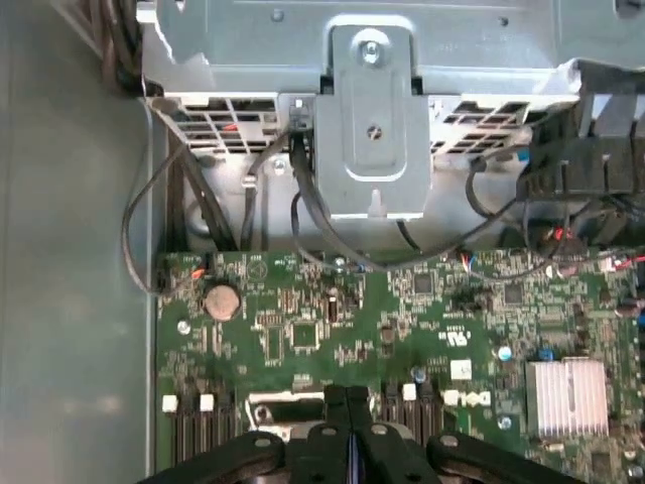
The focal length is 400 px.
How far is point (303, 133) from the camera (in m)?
0.19
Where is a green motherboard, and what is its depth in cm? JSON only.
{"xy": [525, 365], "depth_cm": 24.8}
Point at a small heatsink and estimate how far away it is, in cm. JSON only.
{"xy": [565, 390], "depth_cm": 23.8}
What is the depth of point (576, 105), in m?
0.18
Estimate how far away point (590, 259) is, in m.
0.25
